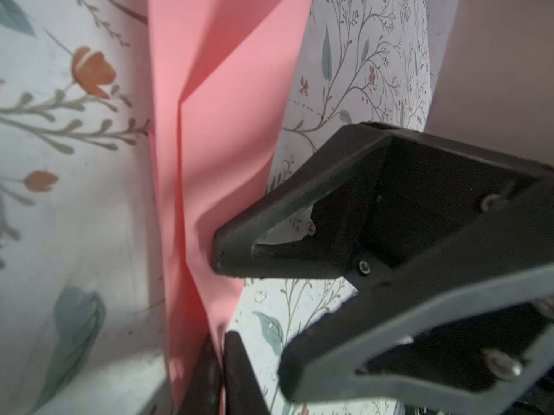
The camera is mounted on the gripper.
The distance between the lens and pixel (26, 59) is 1.9 in.
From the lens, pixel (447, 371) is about 3.4 in away.
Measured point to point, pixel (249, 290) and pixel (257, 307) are 0.4 in apart.
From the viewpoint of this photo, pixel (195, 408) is 2.3 in away.
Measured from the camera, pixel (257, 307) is 4.7 in away.
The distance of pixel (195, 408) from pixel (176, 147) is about 2.6 in.
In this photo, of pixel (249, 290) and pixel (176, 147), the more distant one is pixel (249, 290).
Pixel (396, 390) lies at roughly 2.9 in from the camera.
